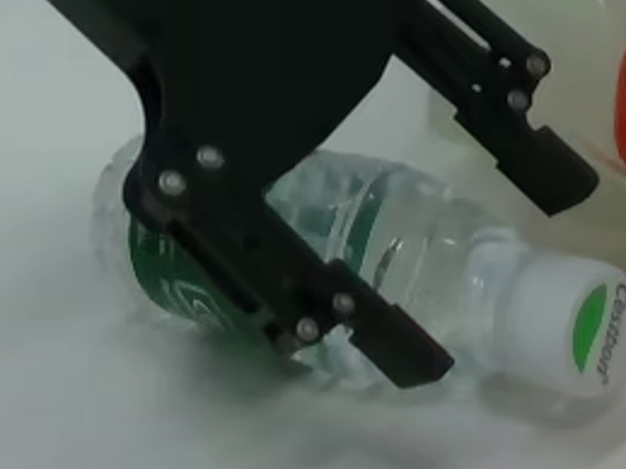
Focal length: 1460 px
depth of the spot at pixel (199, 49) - 30.1 cm.
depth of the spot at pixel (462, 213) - 38.0 cm.
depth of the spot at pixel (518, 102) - 34.6 cm.
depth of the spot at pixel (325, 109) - 30.8 cm.
